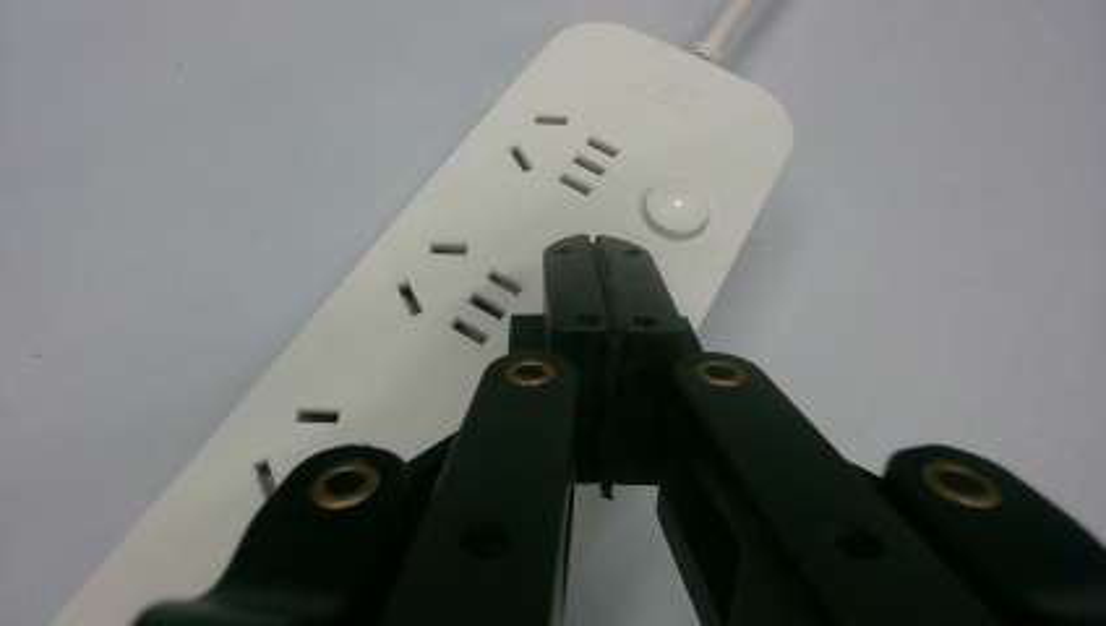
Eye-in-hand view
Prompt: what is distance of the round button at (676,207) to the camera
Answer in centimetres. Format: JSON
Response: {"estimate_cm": 13.1}

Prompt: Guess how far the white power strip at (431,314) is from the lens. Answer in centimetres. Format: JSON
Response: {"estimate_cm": 12.0}

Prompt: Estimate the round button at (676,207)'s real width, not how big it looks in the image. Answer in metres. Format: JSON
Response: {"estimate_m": 0.015}

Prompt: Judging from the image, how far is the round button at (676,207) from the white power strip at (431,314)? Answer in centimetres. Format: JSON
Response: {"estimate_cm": 6.0}

